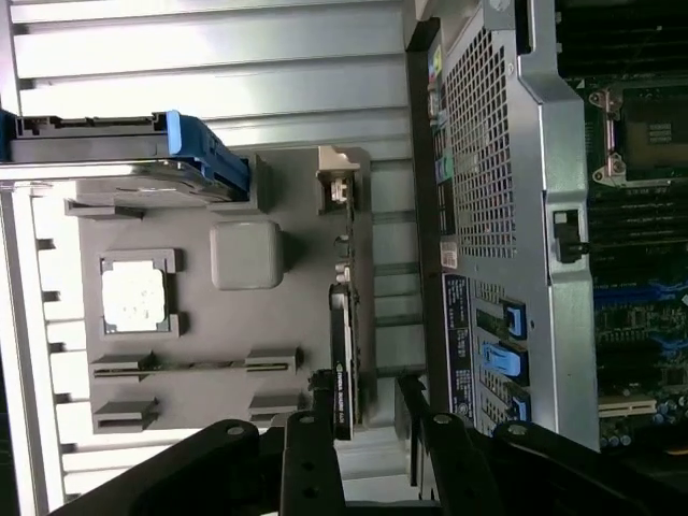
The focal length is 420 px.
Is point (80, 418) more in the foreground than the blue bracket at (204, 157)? No.
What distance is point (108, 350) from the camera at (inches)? 12.2
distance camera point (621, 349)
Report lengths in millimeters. 306
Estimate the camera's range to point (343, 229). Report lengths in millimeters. 313
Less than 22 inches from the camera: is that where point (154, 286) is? Yes.
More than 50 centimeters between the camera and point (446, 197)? No.
